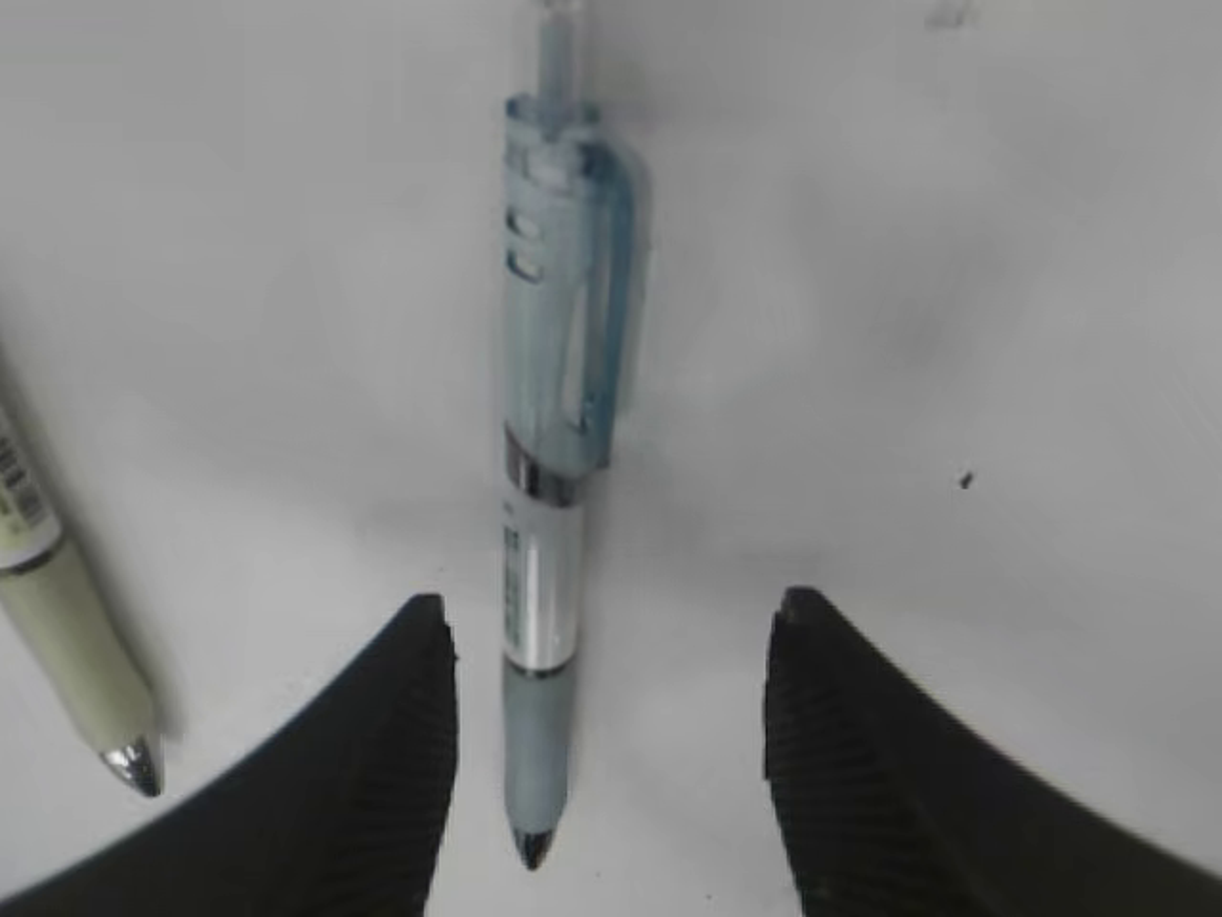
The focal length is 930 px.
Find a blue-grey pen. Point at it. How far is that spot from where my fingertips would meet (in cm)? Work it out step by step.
Where the fingertips would meet: pixel (605, 619), depth ≈ 12.1 cm
Blue-grey pen: pixel (566, 180), depth ≈ 10.9 cm
Ahead = object depth - fingertip depth = 10.9 - 12.1 = -1.2 cm
Right of the fingertips ≈ -0.4 cm
Down from the fingertips ≈ -5.4 cm
Total distance = √(ahead² + right² + down²) = √((-1.2)² + (-0.4)² + (-5.4)²) = 5.5 cm
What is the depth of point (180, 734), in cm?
16.9
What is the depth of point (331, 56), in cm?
10.8
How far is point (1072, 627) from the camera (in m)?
0.153
